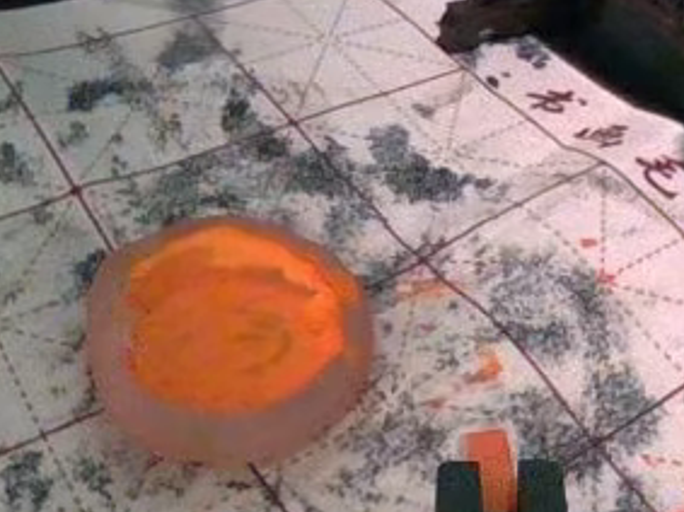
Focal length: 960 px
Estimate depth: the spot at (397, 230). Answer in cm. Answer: 38.5 centimetres
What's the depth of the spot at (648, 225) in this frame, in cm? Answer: 38.2 centimetres
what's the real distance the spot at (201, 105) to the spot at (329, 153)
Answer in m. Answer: 0.065 metres
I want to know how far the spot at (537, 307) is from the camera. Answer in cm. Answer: 34.9 centimetres
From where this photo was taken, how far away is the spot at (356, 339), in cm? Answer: 32.6 centimetres
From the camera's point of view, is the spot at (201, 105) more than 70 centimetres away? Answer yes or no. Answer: no
